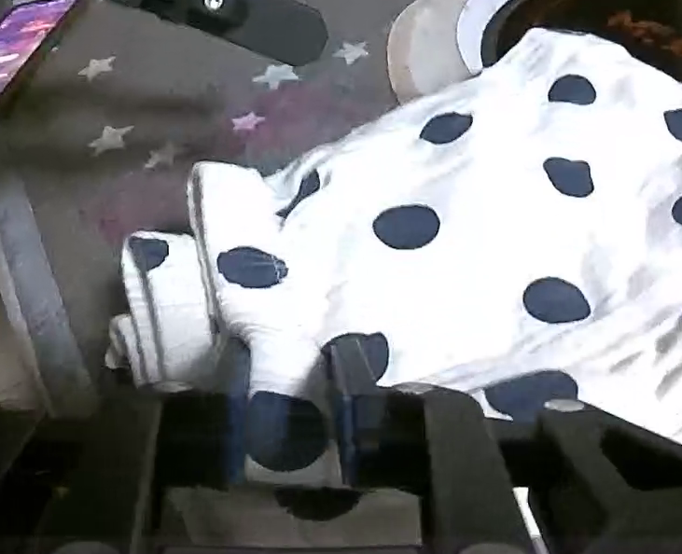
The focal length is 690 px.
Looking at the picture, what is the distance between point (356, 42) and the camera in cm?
37.3

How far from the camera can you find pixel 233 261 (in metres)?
0.183

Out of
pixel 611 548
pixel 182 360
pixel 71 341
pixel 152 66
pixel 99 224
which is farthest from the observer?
pixel 152 66

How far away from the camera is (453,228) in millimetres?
208

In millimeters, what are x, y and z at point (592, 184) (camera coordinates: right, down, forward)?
(86, -30, 223)

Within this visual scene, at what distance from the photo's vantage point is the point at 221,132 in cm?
33.1

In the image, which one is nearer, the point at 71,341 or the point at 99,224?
the point at 71,341

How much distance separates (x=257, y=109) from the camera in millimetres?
341

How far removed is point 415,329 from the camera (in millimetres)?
186

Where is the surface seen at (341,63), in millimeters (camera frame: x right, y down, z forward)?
(1, -114, 360)

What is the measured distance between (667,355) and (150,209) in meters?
0.223

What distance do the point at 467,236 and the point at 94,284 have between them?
0.504ft

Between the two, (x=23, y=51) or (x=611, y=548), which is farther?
(x=23, y=51)

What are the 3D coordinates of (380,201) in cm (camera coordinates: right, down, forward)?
(1.2, -2.3, 21.7)

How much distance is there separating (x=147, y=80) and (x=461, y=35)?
0.183m

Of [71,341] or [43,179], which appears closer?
[71,341]

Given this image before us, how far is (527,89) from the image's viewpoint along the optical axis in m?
0.262

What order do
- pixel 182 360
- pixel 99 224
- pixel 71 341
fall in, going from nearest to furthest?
pixel 182 360 → pixel 71 341 → pixel 99 224

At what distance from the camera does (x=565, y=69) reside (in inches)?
10.56

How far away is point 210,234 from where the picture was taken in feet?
0.641

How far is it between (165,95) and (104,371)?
18.6cm

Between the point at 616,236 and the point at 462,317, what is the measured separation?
6.2cm
